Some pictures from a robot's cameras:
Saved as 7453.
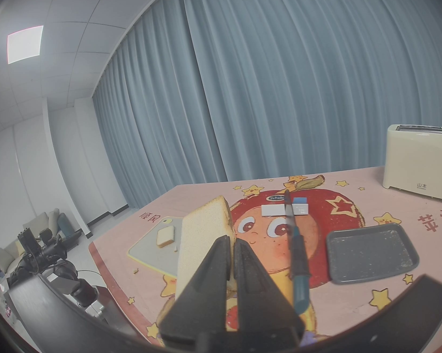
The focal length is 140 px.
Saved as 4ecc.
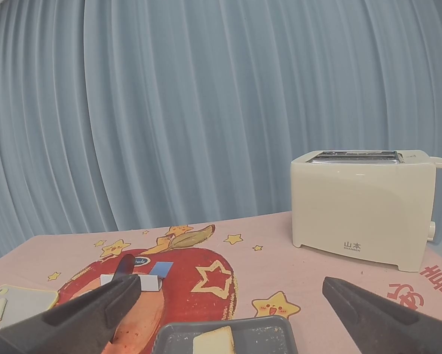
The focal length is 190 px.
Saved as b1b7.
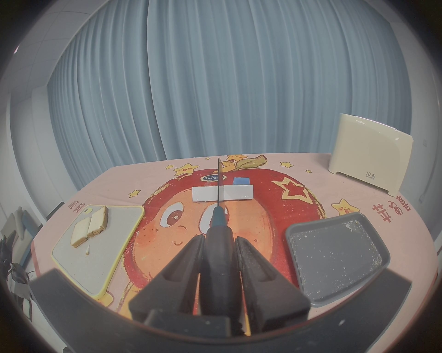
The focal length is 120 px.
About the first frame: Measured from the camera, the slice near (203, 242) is ten centimetres away.
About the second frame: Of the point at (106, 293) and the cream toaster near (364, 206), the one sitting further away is the cream toaster near (364, 206).
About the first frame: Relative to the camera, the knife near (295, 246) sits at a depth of seventeen centimetres.
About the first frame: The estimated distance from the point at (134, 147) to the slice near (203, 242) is two hundred twenty-eight centimetres.
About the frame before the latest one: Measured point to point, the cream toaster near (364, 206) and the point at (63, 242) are eighty centimetres apart.
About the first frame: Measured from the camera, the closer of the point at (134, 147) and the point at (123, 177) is the point at (134, 147).
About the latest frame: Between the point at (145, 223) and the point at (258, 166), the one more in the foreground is the point at (145, 223).
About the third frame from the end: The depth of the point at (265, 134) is ninety-seven centimetres.
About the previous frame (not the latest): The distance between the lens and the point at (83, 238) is fifty-four centimetres.
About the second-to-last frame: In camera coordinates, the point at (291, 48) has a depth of eighty-one centimetres.
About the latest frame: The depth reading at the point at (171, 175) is thirty-five centimetres.
